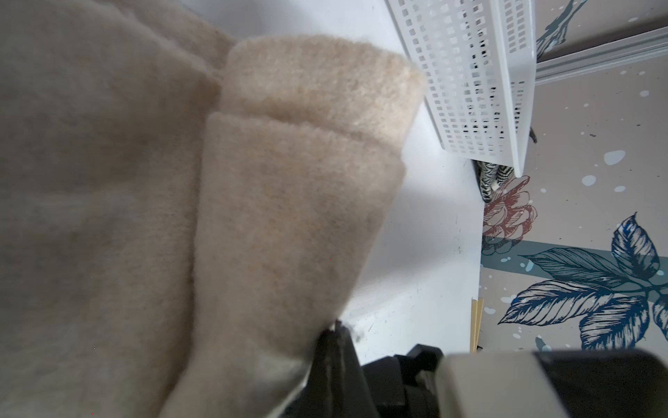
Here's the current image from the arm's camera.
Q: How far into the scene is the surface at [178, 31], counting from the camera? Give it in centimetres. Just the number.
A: 10.2
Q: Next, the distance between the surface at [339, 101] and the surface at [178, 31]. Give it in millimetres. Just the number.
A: 83
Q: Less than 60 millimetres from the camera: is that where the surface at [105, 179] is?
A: no
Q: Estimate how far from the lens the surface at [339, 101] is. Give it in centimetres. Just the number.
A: 7.7
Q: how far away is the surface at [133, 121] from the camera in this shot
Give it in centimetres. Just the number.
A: 8.6
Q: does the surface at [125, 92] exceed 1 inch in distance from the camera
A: yes
